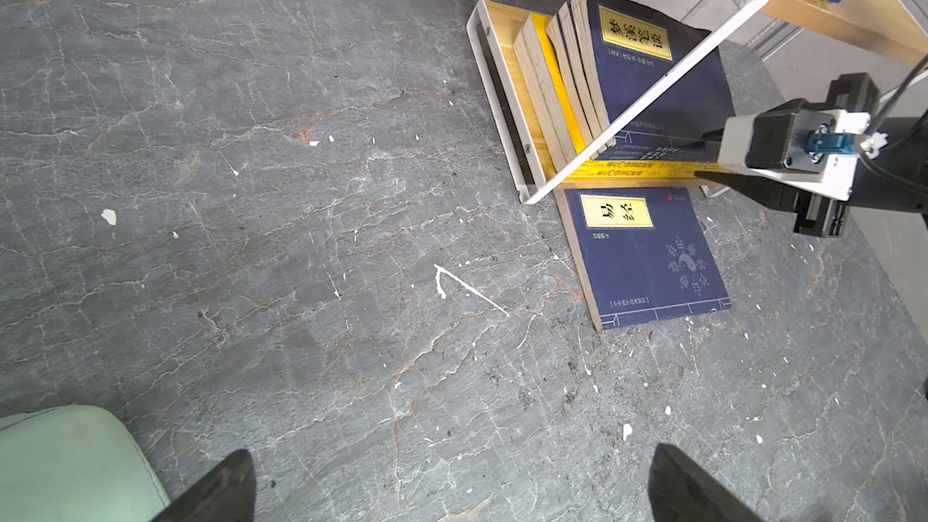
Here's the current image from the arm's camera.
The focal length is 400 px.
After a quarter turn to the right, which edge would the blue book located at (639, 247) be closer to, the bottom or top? bottom
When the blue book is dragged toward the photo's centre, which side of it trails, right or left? right
